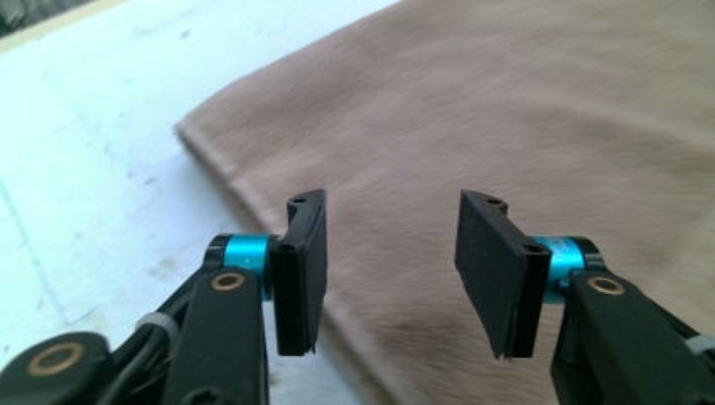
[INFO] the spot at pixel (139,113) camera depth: 22.4 cm
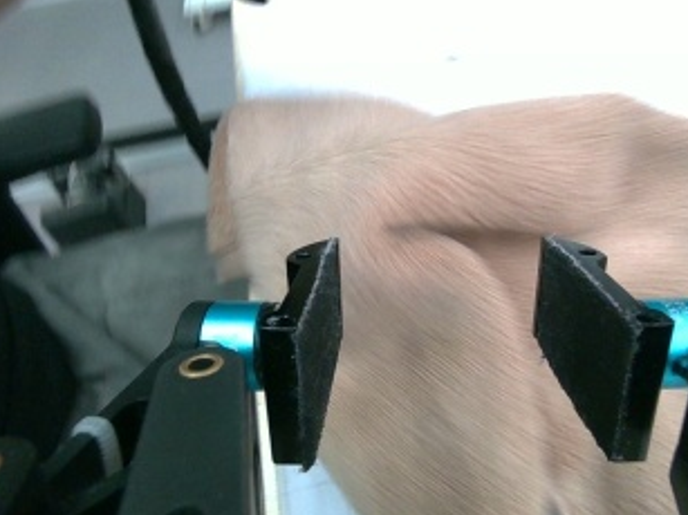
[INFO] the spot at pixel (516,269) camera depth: 23.2 cm
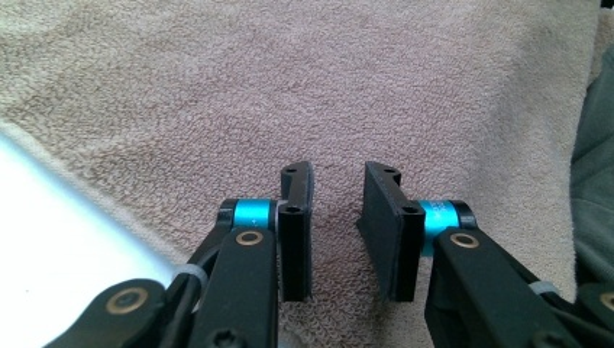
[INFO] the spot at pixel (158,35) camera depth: 16.0 cm
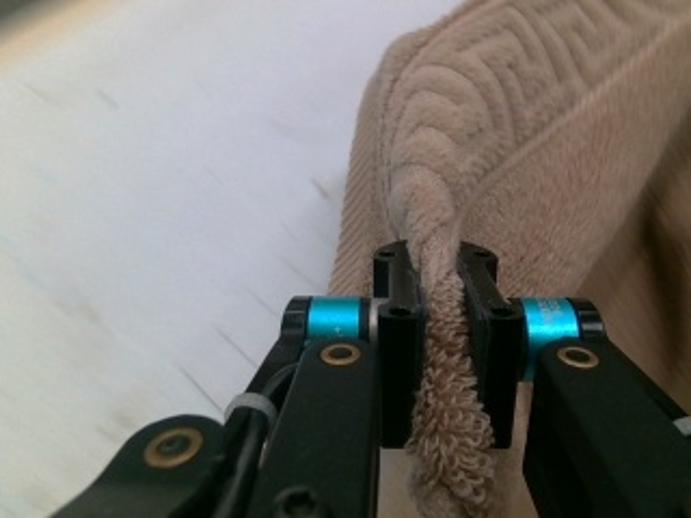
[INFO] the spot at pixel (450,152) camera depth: 13.4 cm
